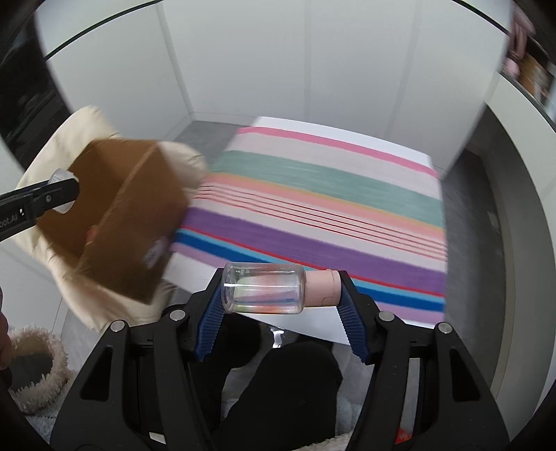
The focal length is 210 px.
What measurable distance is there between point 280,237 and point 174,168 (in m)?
0.325

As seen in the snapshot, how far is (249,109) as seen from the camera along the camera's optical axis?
1.212 metres

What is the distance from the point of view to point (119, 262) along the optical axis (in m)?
0.280

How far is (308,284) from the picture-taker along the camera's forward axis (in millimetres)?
102

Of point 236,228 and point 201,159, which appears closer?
point 236,228

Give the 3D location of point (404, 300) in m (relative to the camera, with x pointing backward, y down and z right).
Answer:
(-0.327, 0.150, 0.231)

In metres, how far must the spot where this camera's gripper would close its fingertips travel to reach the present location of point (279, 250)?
0.267

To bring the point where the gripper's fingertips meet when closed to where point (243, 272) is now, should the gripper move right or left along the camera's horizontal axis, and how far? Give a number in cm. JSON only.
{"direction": "left", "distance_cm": 1.9}

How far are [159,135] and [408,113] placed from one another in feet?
4.919

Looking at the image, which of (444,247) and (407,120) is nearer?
(444,247)

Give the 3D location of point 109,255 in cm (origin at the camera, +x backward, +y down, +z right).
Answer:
(-25.8, 5.7, -26.9)

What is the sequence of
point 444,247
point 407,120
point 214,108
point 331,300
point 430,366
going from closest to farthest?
point 430,366, point 331,300, point 444,247, point 407,120, point 214,108

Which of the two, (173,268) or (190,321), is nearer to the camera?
(190,321)

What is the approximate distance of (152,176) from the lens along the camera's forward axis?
32.6cm

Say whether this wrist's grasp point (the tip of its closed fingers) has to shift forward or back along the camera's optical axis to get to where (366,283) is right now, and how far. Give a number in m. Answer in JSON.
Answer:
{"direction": "forward", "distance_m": 0.222}

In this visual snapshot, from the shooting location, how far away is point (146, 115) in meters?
1.026

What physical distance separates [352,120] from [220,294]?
1167 mm

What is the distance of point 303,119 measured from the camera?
114.3 centimetres

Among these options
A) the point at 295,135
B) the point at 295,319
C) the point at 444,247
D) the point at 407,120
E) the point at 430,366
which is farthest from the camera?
the point at 407,120

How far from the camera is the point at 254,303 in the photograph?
0.099 meters

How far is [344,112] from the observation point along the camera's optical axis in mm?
1002

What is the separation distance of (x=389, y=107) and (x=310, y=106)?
42.8cm

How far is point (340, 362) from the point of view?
2.134 ft

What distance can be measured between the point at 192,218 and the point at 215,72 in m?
1.081

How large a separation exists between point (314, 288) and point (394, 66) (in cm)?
104.2

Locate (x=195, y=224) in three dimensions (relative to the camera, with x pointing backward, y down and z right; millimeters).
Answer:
(-433, 11, -180)

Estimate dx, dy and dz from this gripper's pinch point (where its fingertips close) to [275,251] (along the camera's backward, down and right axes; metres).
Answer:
(-0.265, 0.023, -0.008)
